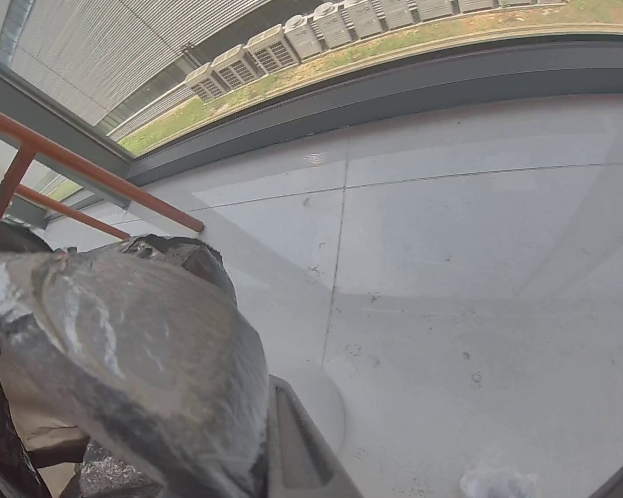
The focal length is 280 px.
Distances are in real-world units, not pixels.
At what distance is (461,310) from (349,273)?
0.16 meters

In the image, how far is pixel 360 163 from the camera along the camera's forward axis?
475mm

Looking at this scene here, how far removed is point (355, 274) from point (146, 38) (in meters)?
0.61

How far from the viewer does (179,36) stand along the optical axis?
42.1 cm

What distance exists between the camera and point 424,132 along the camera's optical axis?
1.448 ft

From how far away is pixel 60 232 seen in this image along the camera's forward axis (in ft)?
3.99

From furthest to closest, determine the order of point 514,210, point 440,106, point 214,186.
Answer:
point 214,186, point 440,106, point 514,210

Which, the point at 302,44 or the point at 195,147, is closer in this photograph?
the point at 302,44

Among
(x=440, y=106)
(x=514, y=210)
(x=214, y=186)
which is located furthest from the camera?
(x=214, y=186)

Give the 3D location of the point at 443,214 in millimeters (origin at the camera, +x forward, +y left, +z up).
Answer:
(380, -187, 47)

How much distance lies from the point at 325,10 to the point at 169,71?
37.0cm

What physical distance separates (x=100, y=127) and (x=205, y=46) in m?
0.53

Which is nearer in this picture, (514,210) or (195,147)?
(514,210)

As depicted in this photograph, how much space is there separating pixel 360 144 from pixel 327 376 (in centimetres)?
38.9

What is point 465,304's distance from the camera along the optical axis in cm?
32.7

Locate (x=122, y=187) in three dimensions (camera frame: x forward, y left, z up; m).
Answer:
(0.423, 0.338, 0.112)

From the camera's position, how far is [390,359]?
1.120 feet

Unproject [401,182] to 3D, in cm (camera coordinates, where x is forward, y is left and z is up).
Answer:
(42.6, -14.3, 10.1)

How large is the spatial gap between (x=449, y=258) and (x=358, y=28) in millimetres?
399

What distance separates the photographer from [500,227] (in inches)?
13.34

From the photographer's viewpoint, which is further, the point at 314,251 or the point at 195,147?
the point at 195,147

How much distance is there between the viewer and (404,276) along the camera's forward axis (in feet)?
1.23

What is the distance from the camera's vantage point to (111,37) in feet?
1.32
